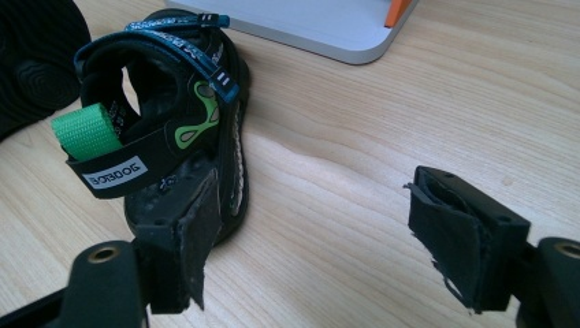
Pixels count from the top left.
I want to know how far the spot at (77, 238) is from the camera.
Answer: 7.9 inches, roughly.
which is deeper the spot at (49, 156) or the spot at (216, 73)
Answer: It's the spot at (49, 156).
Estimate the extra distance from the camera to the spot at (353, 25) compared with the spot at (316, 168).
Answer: 1.3 inches, approximately.
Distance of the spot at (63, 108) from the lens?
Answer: Its depth is about 10.4 inches.
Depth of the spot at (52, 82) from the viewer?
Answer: 9.6 inches.
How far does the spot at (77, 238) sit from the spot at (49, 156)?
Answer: It's about 3.4 inches.
